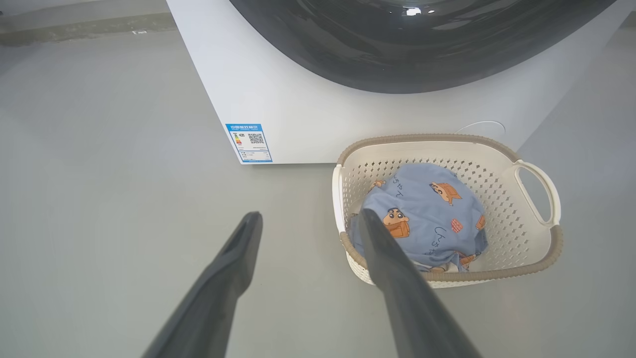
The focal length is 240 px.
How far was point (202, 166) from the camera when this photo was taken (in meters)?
0.546

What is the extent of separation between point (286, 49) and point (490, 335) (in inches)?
18.87

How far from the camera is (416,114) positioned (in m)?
0.406

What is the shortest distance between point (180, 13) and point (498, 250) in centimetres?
53.9

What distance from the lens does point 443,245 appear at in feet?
1.075

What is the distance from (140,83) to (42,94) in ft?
1.099

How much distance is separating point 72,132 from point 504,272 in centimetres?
94.9

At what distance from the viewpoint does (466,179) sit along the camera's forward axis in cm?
43.1

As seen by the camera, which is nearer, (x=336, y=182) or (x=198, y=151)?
(x=336, y=182)

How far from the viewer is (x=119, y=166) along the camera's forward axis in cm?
55.5

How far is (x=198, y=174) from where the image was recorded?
0.535 m

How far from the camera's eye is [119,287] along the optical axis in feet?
1.333

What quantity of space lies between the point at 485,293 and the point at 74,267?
2.315ft

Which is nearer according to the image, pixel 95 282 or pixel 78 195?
pixel 95 282

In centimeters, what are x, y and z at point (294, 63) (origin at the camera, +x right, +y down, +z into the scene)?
(-3.1, -14.8, 33.5)

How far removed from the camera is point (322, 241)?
0.439m

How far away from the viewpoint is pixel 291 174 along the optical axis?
1.727 feet

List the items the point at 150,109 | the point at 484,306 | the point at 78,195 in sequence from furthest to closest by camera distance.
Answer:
the point at 150,109 > the point at 78,195 > the point at 484,306

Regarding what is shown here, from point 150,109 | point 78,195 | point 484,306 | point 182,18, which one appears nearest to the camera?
point 182,18

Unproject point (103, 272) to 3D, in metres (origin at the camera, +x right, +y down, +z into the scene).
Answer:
(-0.379, 0.176, 0.421)

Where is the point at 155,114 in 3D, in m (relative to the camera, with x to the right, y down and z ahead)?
(-0.431, -0.155, 0.649)

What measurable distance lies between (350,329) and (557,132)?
2.109ft

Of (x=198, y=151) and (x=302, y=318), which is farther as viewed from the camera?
(x=198, y=151)
